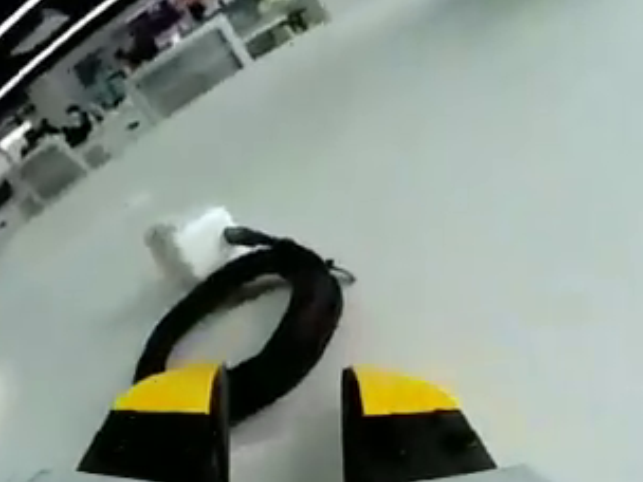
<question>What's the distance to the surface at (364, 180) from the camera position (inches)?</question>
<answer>9.9</answer>
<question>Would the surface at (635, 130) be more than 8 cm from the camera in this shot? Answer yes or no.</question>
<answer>yes</answer>
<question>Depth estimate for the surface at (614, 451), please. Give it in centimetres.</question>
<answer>8.1</answer>
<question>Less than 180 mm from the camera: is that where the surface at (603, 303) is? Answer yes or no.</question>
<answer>yes</answer>
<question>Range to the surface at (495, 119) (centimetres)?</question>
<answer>22.3</answer>
